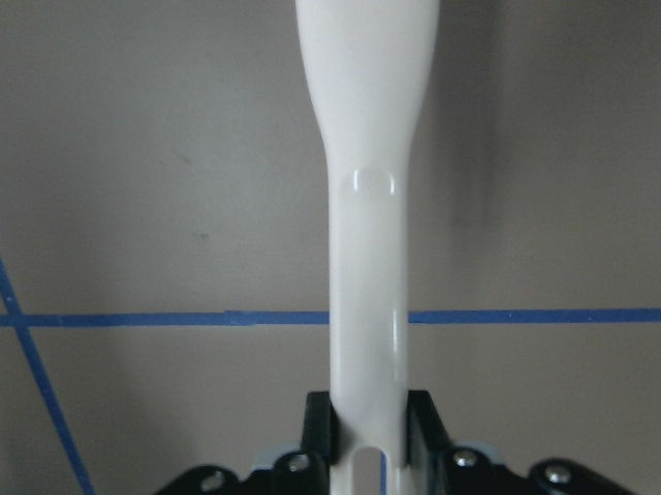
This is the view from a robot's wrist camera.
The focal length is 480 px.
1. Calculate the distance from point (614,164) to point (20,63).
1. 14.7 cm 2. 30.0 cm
2
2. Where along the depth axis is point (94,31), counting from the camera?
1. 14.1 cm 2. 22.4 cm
2
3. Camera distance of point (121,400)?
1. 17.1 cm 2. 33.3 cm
2
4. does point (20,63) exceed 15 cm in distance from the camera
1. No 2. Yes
2
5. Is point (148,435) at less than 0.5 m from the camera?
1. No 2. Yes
2
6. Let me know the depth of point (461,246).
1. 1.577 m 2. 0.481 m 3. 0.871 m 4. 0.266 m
4
